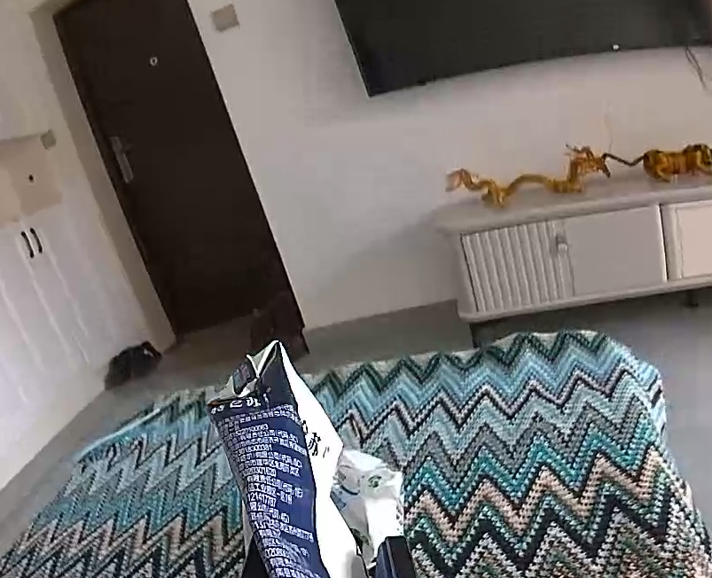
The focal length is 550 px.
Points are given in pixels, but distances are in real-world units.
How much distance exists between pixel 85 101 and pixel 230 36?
126.9 centimetres

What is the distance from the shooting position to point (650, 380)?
1.429 feet

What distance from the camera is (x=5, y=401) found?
1.834 meters

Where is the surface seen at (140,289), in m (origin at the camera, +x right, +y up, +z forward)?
(-1.105, 0.031, 2.687)

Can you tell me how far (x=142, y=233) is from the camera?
2.700 metres

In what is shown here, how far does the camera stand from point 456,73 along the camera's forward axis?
5.084 feet

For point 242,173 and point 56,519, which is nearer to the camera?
point 56,519

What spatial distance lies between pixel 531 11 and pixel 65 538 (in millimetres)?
1688

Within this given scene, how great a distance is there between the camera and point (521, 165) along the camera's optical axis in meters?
1.617

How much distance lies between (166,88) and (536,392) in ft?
8.094

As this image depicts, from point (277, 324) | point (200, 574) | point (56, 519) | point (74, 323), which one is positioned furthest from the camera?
point (74, 323)

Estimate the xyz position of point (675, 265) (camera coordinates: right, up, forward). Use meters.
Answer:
(0.906, 0.113, 1.379)

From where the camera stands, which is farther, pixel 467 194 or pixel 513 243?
pixel 467 194

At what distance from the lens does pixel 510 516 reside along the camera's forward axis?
317 millimetres

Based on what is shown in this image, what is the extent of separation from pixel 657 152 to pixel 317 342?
132.9cm

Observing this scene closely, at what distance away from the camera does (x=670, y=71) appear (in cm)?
144.1

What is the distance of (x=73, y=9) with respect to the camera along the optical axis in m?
2.325

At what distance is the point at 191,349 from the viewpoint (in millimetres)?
2551

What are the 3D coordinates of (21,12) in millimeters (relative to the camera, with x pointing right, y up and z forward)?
(-1606, 1517, 2140)

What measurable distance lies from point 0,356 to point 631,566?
2265mm

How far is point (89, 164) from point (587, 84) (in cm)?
225.9

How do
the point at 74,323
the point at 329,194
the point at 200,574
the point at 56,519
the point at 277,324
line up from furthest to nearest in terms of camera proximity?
the point at 74,323 → the point at 277,324 → the point at 329,194 → the point at 56,519 → the point at 200,574

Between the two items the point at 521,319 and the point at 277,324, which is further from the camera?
the point at 277,324
